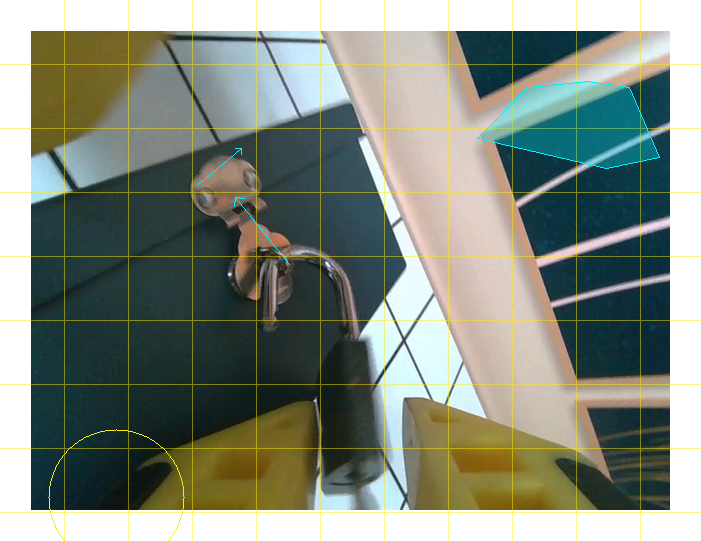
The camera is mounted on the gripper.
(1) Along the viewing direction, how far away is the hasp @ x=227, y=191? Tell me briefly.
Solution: Around 9.3 cm.
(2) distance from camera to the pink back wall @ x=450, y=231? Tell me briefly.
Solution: Somewhere near 46.6 cm.
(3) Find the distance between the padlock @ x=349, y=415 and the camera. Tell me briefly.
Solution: It's 7.9 cm away.
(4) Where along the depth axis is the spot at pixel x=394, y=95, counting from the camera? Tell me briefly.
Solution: Approximately 42.9 cm.
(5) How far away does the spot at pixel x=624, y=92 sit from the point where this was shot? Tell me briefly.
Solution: Depth: 34.4 cm.
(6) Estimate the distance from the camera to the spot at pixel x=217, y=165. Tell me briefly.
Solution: The camera is 9.4 cm from the spot at pixel x=217, y=165.
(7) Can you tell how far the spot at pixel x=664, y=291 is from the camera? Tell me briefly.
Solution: It's 39.8 cm away.
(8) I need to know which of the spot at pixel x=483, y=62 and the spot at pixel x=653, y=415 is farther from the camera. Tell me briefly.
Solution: The spot at pixel x=653, y=415 is farther.
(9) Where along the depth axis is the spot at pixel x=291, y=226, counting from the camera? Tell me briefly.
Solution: Its depth is about 11.4 cm.
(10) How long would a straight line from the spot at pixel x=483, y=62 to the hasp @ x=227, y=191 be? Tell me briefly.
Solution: My estimate is 37.8 cm.
